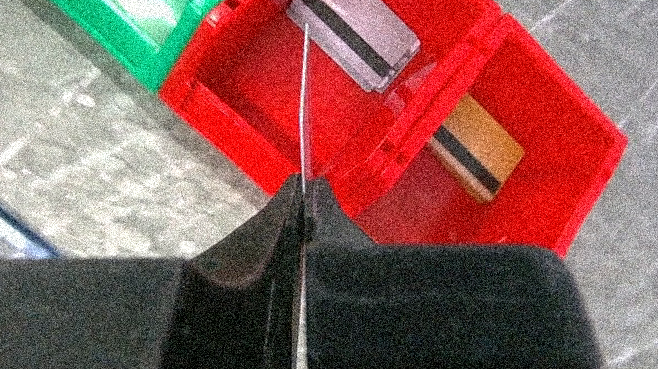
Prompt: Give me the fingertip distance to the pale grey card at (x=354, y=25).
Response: Roughly 198 mm.

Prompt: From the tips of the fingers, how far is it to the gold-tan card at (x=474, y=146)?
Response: Close to 215 mm.

